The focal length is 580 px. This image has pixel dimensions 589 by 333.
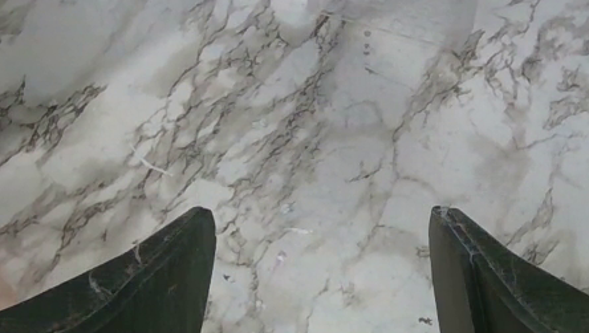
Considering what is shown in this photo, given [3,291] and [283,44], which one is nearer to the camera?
[3,291]

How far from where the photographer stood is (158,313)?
4.14 inches

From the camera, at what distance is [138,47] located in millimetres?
451

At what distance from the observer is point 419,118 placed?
1.443 ft

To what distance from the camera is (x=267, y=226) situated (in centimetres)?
40.2

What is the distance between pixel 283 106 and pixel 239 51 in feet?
0.194

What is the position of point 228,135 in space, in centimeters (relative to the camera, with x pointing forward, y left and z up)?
(42.6, 4.7, 2.2)

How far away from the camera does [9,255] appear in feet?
1.273

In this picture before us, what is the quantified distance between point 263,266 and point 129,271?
0.963 feet

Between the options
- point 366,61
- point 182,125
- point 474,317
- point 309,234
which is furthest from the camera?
point 366,61

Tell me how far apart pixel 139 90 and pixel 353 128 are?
0.161 meters

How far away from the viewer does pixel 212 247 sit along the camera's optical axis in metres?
0.149

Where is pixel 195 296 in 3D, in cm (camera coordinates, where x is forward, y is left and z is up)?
(13.2, 2.2, -2.9)

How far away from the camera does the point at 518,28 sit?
0.478m

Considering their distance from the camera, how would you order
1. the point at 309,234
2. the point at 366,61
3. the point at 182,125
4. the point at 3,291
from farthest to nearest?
the point at 366,61 → the point at 182,125 → the point at 309,234 → the point at 3,291

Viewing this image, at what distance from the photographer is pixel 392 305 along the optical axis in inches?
15.15

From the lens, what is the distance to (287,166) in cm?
41.9

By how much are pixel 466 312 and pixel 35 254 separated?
1.139ft

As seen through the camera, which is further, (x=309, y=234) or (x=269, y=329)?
(x=309, y=234)

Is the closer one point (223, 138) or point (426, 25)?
point (223, 138)

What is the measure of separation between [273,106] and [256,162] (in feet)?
0.154

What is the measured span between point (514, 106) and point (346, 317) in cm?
21.6

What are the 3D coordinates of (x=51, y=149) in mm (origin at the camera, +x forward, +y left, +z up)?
(416, 168, 12)
